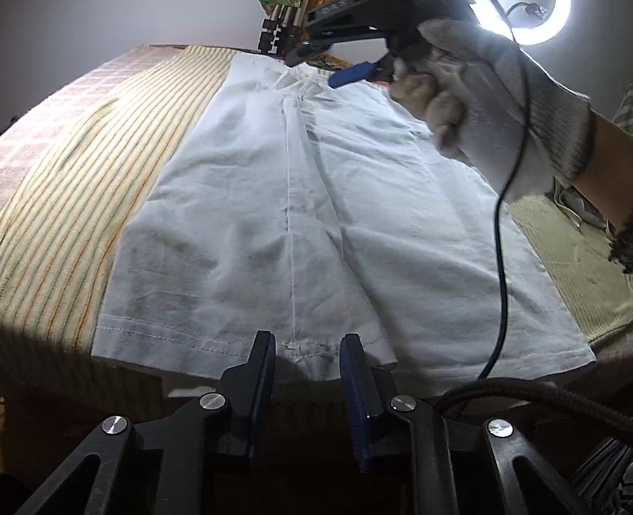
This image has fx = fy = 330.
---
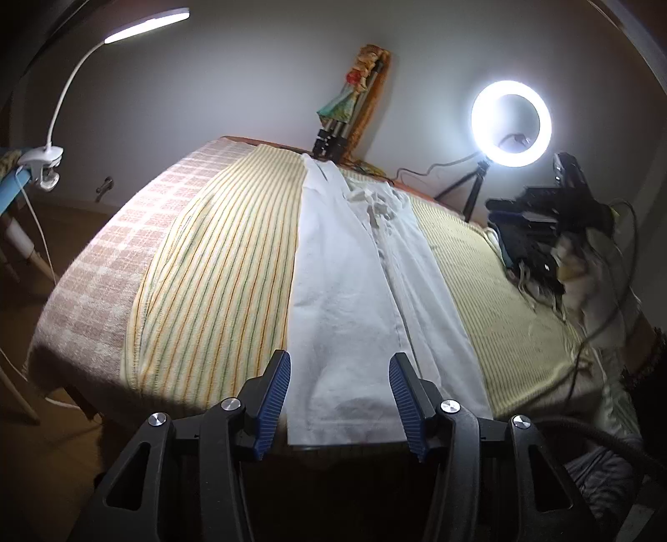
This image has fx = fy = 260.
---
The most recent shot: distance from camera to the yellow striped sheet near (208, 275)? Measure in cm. 22.1
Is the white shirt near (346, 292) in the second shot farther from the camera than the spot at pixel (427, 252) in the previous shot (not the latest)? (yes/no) Yes
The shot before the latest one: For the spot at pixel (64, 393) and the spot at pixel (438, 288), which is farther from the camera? spot at pixel (438, 288)
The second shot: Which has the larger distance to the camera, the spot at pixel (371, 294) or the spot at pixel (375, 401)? spot at pixel (371, 294)
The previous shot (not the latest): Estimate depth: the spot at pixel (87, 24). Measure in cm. 43.7
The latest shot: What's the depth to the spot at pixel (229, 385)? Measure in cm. 16.2
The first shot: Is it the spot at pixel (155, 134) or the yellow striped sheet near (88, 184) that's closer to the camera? yellow striped sheet near (88, 184)
